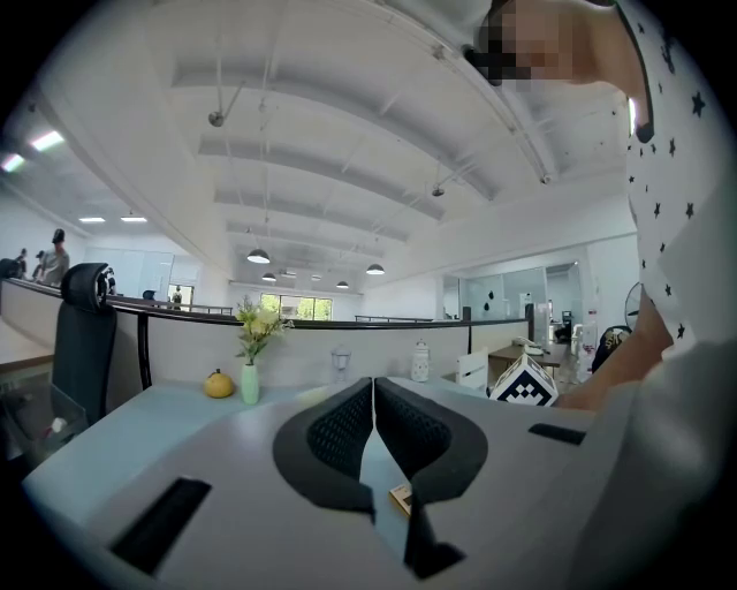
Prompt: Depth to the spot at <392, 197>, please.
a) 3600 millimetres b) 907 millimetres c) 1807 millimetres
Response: a

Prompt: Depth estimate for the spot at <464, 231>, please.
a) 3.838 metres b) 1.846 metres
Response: a

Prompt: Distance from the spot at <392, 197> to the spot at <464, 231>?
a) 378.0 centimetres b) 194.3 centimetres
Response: b

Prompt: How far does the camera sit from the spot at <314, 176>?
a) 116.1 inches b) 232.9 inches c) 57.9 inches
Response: a

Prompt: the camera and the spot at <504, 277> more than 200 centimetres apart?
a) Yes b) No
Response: a

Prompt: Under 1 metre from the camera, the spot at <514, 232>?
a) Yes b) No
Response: b

